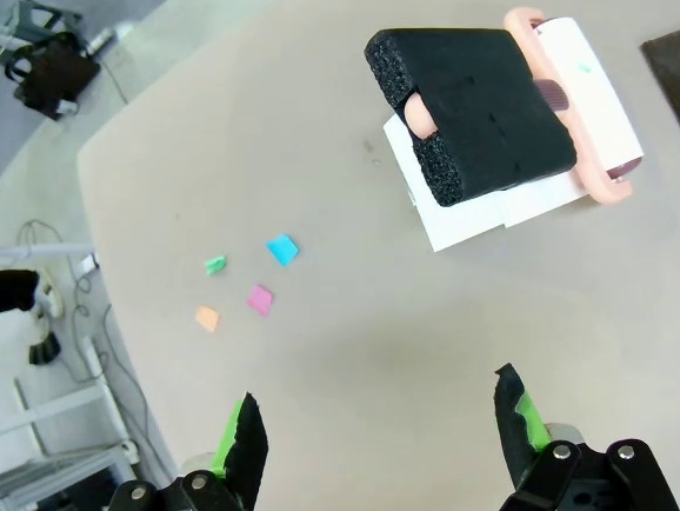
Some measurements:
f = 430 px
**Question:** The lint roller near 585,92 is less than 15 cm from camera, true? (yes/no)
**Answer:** No

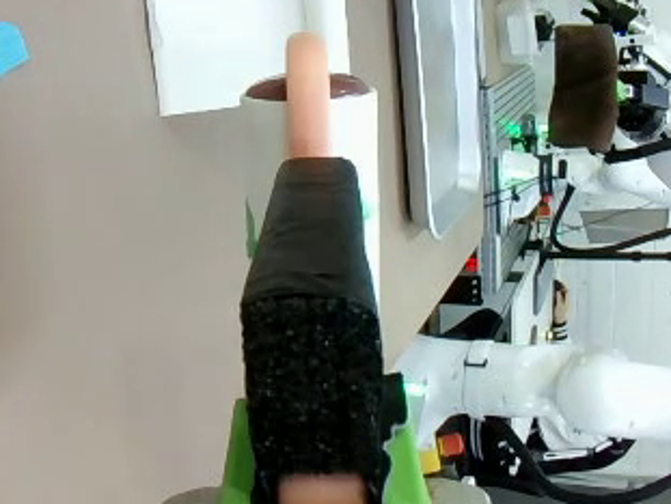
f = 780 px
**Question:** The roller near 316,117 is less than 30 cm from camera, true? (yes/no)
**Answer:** Yes

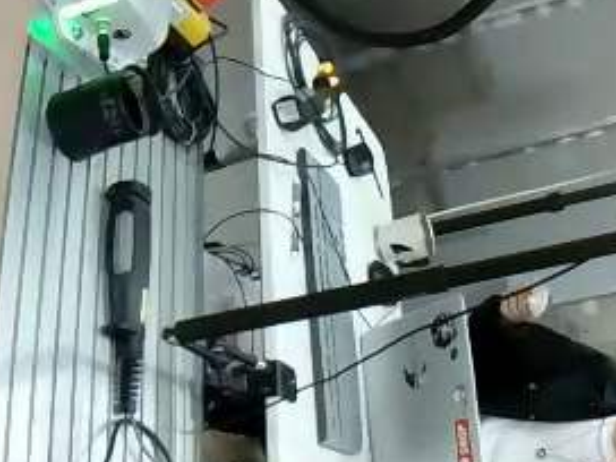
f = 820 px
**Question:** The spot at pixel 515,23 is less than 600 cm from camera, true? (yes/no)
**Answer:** Yes

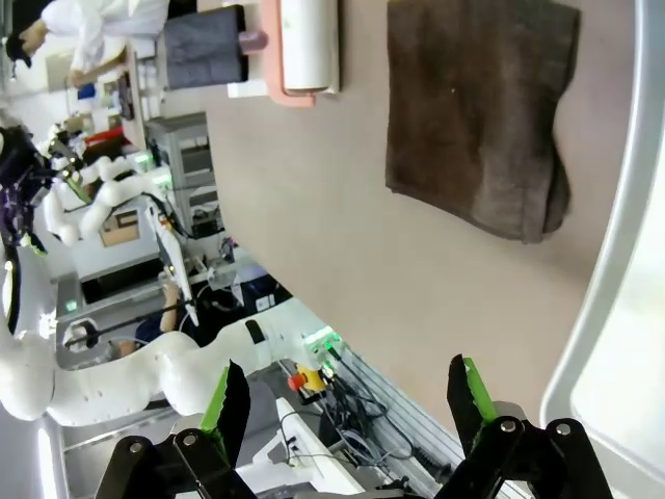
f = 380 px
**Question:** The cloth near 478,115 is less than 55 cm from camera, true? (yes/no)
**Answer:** Yes

